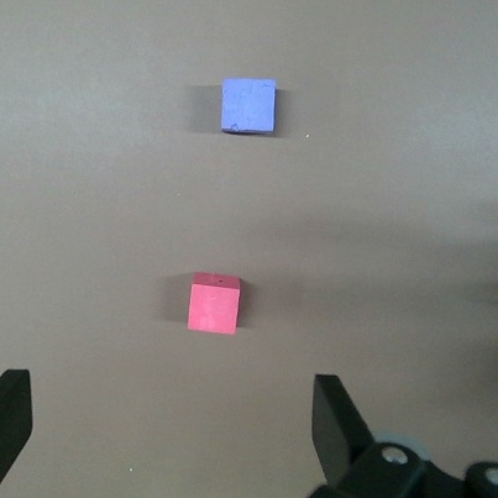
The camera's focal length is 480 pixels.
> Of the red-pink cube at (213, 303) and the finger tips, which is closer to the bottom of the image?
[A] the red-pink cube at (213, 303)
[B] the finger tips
[B] the finger tips
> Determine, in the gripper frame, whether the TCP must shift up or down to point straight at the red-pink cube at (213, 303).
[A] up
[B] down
[B] down
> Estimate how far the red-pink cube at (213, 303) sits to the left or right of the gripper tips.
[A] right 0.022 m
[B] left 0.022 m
[A] right 0.022 m
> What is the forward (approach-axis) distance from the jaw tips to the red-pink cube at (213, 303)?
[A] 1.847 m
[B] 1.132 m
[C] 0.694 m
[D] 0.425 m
[D] 0.425 m
